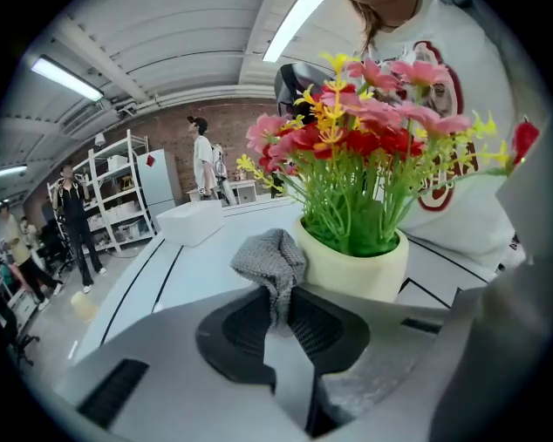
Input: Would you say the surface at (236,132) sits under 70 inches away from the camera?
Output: No
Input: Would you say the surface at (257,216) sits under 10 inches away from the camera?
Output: No
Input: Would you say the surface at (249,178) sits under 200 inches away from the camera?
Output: Yes
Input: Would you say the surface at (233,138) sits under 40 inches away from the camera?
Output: No
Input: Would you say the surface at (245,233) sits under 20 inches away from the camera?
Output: Yes
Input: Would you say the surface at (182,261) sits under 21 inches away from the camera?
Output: Yes
